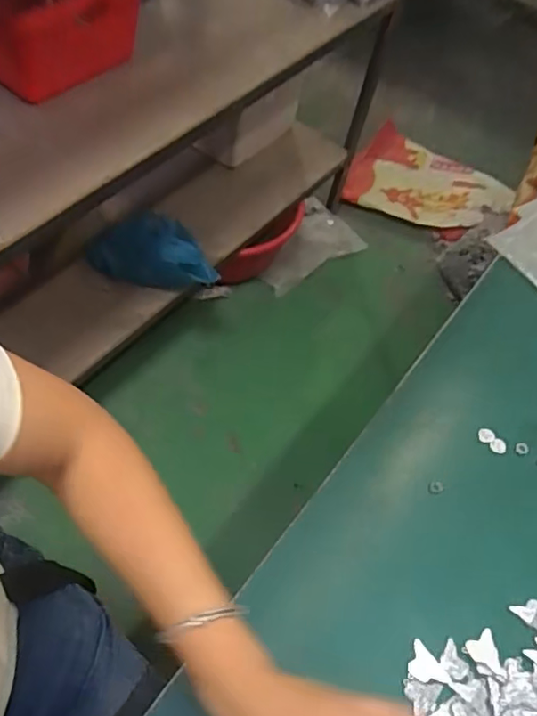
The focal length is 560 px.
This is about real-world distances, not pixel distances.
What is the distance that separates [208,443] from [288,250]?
28.65 inches

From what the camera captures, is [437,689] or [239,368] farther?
[239,368]

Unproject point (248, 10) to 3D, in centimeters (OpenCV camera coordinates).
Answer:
(-5.7, -68.3, 126.7)

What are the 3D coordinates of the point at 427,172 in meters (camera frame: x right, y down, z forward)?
(0.469, -0.546, 1.932)

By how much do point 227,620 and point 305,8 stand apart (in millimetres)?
1221

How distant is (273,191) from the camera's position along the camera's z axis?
60.92 inches

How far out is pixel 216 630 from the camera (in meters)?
0.337

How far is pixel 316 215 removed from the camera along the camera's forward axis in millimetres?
1764

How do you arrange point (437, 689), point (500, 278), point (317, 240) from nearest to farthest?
1. point (437, 689)
2. point (500, 278)
3. point (317, 240)

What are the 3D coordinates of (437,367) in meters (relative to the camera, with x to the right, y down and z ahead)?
(0.172, 0.017, 0.618)

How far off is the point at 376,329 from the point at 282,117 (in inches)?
22.86

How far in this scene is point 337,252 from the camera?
1.751m

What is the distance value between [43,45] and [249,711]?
940 mm

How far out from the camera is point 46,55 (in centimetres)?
89.2

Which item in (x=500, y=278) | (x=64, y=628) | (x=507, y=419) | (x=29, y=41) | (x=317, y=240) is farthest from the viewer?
(x=317, y=240)

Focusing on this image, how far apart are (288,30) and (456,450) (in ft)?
2.946

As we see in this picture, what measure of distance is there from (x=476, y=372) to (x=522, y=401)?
51 millimetres

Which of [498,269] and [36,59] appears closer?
[498,269]

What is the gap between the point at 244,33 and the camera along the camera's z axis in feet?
3.961

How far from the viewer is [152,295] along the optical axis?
1.253m

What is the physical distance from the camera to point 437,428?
0.580 m

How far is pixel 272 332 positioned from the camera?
150.4cm

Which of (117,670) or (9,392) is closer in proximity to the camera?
(9,392)
